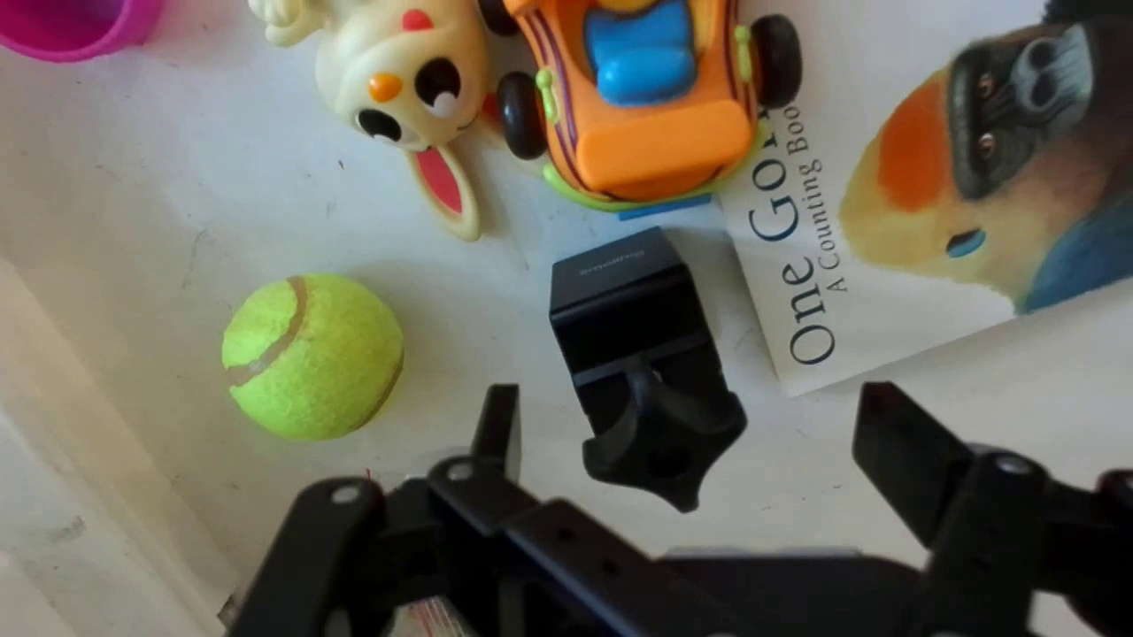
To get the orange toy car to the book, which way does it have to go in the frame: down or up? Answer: down
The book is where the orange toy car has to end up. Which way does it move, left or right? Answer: right
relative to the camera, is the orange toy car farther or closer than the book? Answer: closer
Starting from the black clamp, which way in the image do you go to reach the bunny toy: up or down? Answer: up
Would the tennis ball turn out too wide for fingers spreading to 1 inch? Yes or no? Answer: yes
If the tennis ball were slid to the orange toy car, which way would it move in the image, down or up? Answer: up
